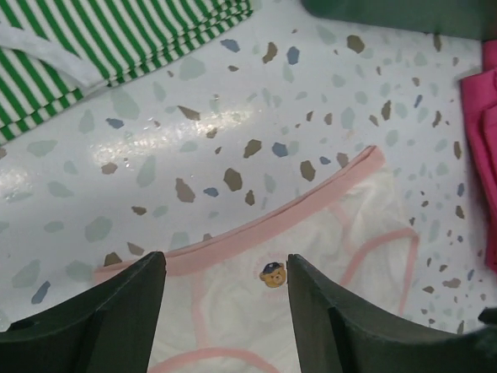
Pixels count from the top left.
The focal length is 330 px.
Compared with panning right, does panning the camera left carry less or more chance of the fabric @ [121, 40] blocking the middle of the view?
more
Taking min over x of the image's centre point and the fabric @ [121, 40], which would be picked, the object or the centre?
the object
